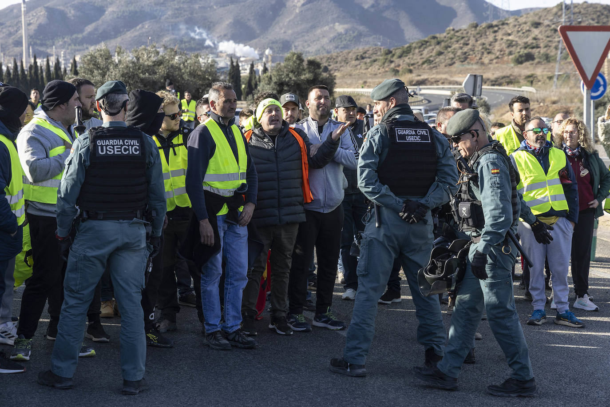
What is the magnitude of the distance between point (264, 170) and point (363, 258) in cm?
151

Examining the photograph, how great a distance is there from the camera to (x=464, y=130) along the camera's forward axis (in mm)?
4535

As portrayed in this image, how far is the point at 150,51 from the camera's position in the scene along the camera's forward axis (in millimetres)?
40281

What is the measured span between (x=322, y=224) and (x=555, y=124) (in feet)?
10.8

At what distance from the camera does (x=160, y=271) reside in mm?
5562

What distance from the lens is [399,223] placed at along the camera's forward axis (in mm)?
4750

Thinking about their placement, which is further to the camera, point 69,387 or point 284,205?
point 284,205

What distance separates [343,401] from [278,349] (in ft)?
4.14

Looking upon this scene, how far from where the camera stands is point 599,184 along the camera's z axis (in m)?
7.13

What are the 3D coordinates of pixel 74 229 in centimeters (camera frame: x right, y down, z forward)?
(-166, 19, 445)

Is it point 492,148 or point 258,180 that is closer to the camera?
point 492,148

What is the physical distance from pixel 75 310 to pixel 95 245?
0.48 m

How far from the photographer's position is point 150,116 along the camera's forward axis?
502cm

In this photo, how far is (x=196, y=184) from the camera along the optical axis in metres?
5.20

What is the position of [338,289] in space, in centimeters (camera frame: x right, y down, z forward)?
(41, 106, 756)

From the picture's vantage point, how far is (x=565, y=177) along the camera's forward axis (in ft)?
21.8

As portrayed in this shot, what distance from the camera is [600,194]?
7020 mm

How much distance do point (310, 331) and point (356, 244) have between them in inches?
47.1

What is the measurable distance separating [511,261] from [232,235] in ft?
7.83

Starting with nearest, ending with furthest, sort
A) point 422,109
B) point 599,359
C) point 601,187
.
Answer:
1. point 599,359
2. point 601,187
3. point 422,109

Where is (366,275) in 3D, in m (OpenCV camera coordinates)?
(0.48, 0.56, 4.77)

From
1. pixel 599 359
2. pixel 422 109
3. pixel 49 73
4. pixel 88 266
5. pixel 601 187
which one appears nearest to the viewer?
pixel 88 266
